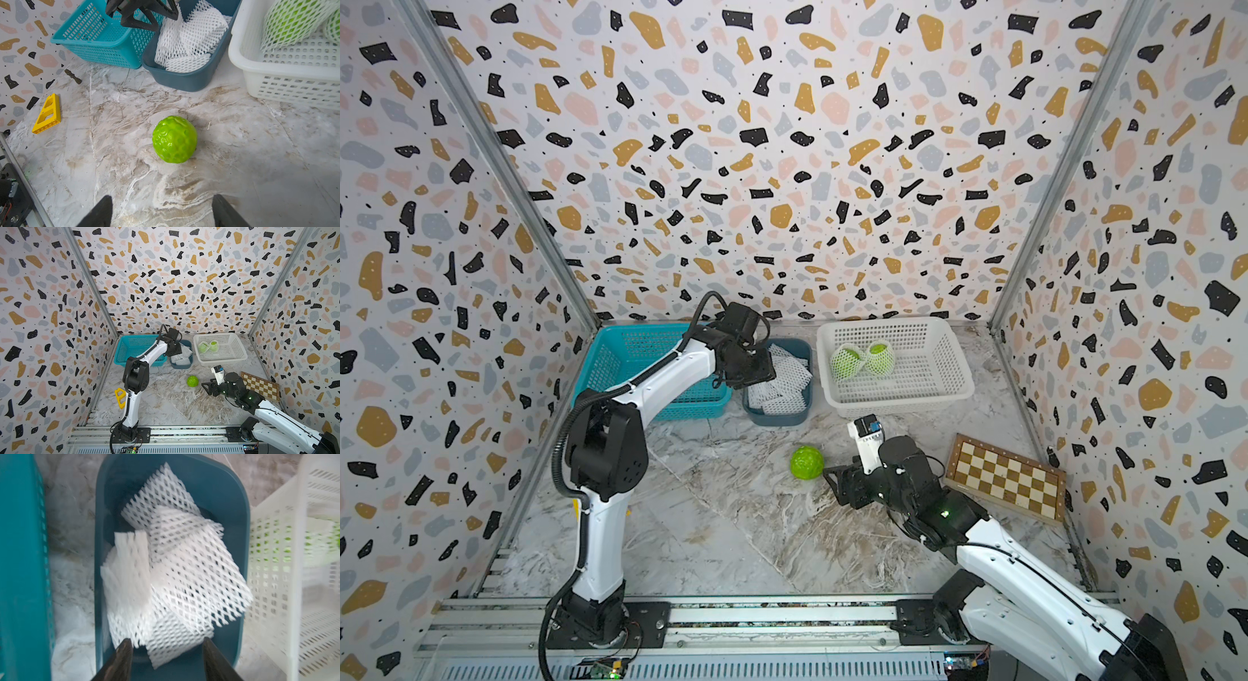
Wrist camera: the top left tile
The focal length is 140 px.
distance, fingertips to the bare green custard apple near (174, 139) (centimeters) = 11.1
